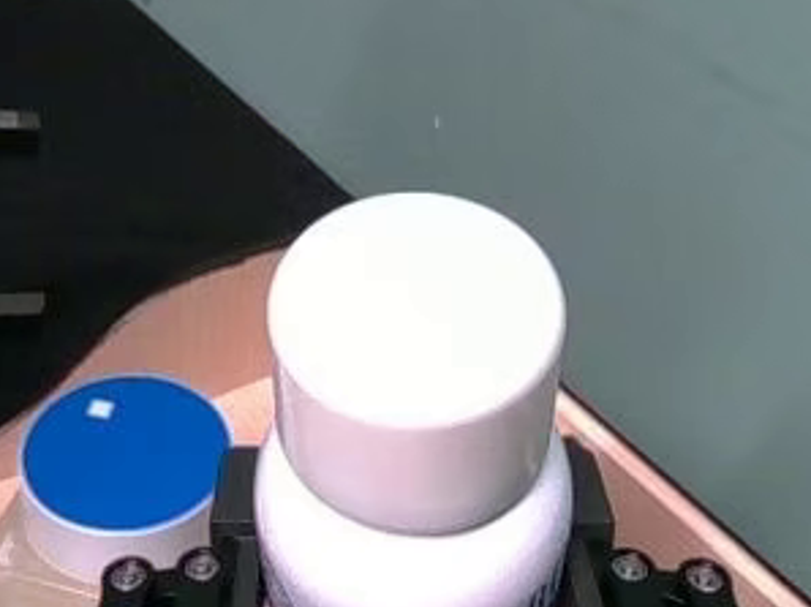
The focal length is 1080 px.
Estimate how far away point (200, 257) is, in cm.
57.3
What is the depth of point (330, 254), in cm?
12.8
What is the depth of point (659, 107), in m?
0.43
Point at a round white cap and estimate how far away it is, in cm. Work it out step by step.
Location: (368, 393)
Endpoints: (276, 363), (559, 363)
Size in the image = 559 - 276 = 283 px
True size: about 3.1 cm
Distance = focal length * true size / size in the image = 1080 * 3.1 / 283 = 11.8 cm
